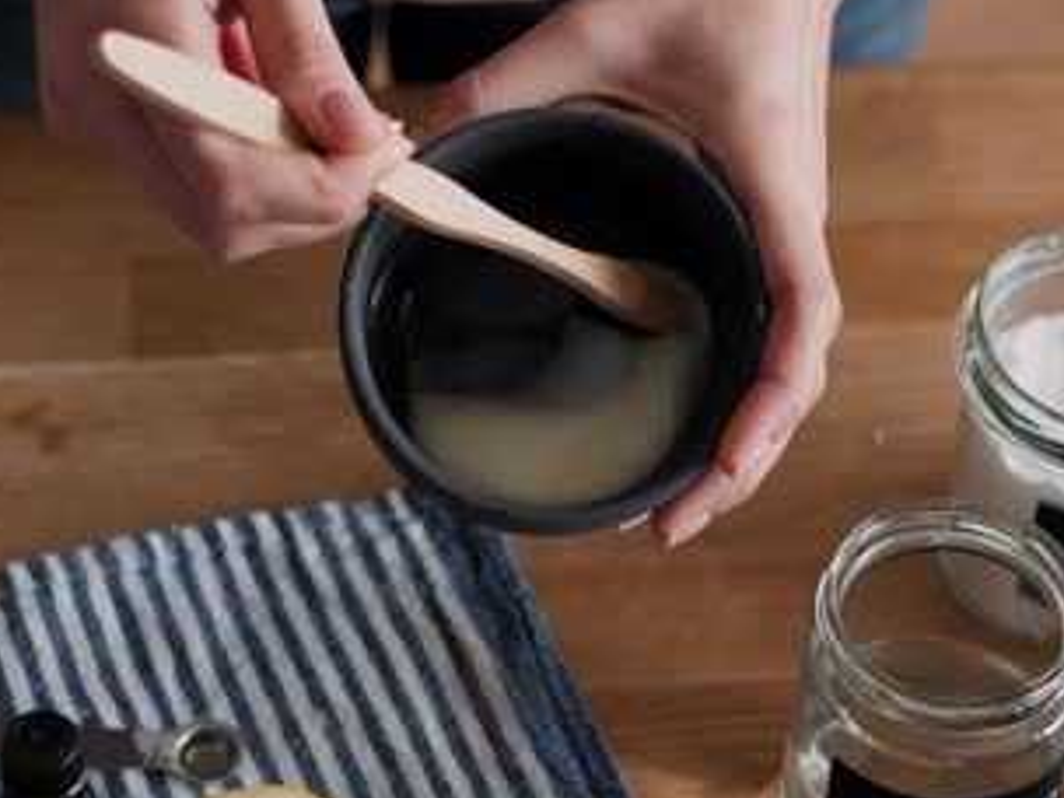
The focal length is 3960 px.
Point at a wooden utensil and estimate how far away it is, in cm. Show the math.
Position in the image: (393, 194)
Endpoints: (92, 47), (680, 320)
Apparent size = sqrt((680 - 92)^2 + (320 - 47)^2) = 648 px
Real size: about 15.5 cm
Depth = focal length * real size / apparent size = 3960 * 15.5 / 648 = 94.7 cm
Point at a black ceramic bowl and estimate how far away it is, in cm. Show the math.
Position in the image: (477, 285)
Endpoints: (348, 372), (740, 211)
Apparent size = sqrt((740 - 348)^2 + (372 - 211)^2) = 424 px
Real size: about 10.5 cm
Depth = focal length * real size / apparent size = 3960 * 10.5 / 424 = 98.1 cm
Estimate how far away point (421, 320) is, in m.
0.99
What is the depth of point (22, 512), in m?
1.10
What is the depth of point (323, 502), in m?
1.10
